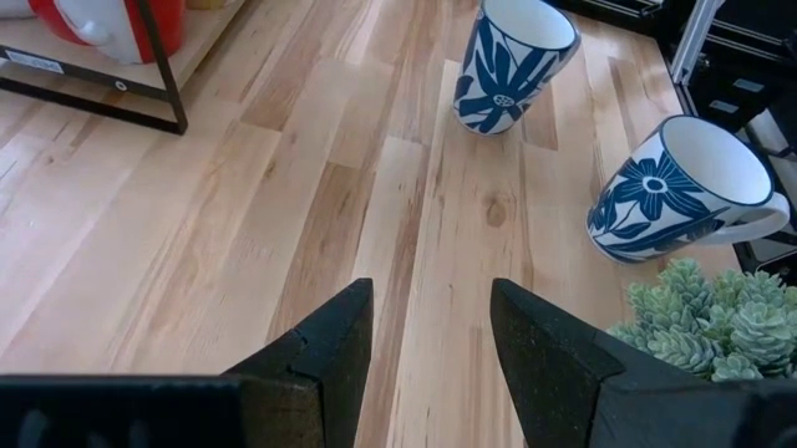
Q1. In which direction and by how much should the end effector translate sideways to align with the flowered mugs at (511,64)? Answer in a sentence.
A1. The arm's lateral step to align the jaws with the flowered mugs at (511,64) is 0.079 meters to the right.

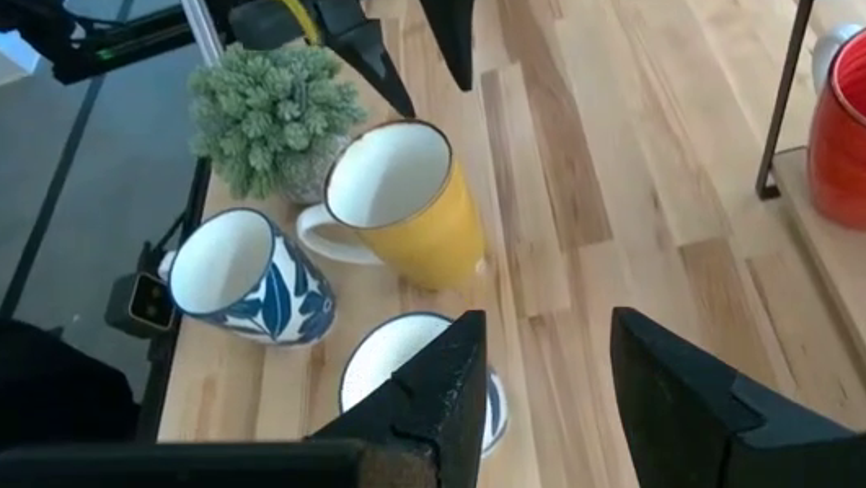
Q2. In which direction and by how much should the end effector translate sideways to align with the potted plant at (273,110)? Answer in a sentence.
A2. The arm's lateral step to align the jaws with the potted plant at (273,110) is 0.198 meters to the left.

